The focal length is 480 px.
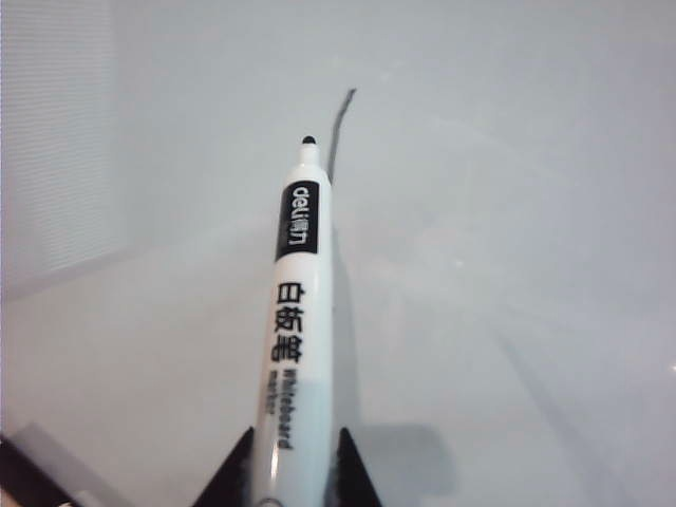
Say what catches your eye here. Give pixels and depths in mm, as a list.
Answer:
- slim white-barrelled marker pen (294, 318): 110 mm

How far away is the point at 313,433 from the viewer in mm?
90

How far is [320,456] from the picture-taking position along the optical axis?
0.288ft

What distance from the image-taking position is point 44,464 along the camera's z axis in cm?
54.0

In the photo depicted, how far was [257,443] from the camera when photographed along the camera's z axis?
8.9 centimetres

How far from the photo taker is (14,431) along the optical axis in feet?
1.90

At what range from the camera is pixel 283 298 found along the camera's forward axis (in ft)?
0.37

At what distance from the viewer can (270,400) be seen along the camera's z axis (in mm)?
94

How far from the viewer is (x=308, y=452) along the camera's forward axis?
87 millimetres
